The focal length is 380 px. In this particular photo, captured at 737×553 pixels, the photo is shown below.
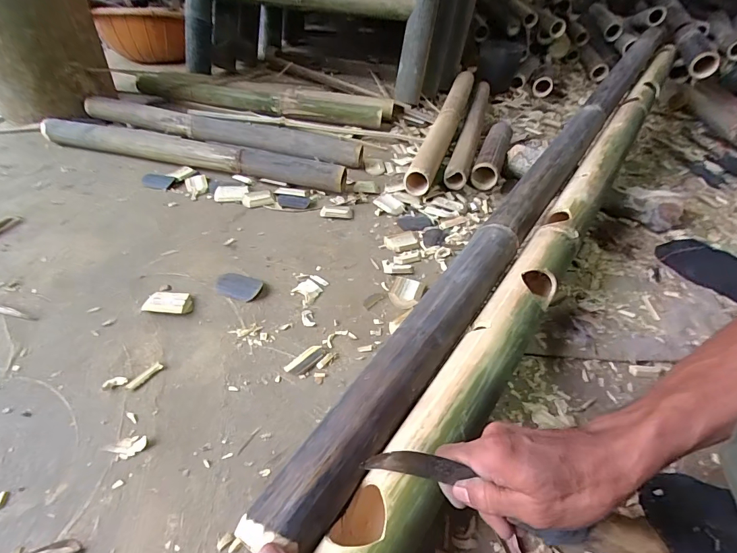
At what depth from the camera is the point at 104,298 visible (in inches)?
20.79

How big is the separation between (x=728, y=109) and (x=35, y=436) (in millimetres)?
1660

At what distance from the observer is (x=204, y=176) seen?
2.439ft

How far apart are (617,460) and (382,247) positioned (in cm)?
45.3

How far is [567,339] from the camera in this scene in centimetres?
55.4

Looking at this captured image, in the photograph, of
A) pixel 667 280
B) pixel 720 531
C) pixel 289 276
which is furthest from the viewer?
pixel 667 280

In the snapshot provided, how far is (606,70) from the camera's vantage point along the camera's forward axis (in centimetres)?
141.4

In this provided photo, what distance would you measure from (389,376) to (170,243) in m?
0.45

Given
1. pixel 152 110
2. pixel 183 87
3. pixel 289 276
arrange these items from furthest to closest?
pixel 183 87
pixel 152 110
pixel 289 276

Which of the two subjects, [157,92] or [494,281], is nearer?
[494,281]

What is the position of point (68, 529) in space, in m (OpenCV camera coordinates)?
(-0.281, 0.236, 0.331)

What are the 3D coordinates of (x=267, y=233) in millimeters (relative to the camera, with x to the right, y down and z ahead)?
(-180, -75, 668)

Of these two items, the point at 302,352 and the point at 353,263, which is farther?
the point at 353,263

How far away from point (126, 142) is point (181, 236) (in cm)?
31.0

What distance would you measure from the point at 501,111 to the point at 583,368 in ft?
2.87

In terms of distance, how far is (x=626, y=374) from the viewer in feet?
1.75

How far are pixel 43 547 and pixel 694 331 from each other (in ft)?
2.73

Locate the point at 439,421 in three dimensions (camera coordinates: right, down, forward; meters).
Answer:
(0.069, 0.142, 0.371)

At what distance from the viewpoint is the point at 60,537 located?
326 mm

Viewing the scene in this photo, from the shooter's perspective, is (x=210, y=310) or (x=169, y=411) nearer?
(x=169, y=411)

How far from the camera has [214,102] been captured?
99.4 cm

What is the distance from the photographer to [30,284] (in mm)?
529

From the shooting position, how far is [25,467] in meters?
0.36
